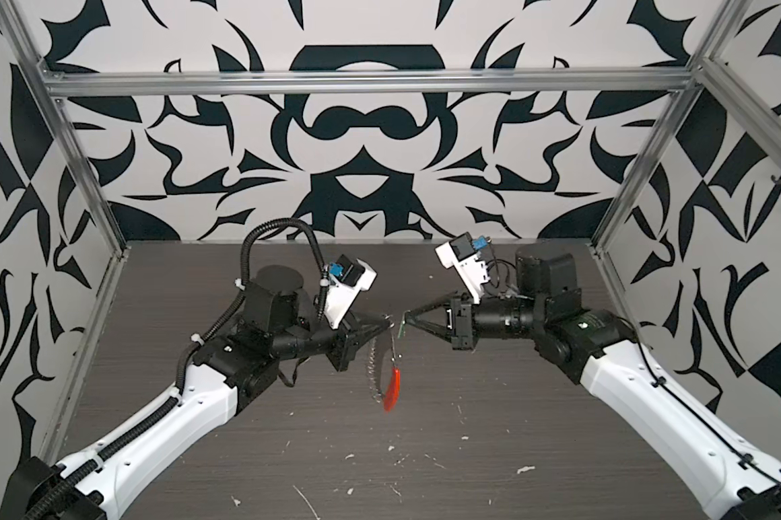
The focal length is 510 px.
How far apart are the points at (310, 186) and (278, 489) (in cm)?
65.5
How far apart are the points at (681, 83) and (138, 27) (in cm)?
100.1
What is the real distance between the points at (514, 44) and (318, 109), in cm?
38.4
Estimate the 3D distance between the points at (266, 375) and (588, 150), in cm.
90.1
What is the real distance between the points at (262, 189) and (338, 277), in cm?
59.4
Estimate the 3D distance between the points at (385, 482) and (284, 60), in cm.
78.5
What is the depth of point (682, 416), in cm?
48.0
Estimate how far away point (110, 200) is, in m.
1.19
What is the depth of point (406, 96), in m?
1.01
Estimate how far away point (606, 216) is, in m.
1.24
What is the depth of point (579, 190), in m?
1.18
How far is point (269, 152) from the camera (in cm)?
109.9
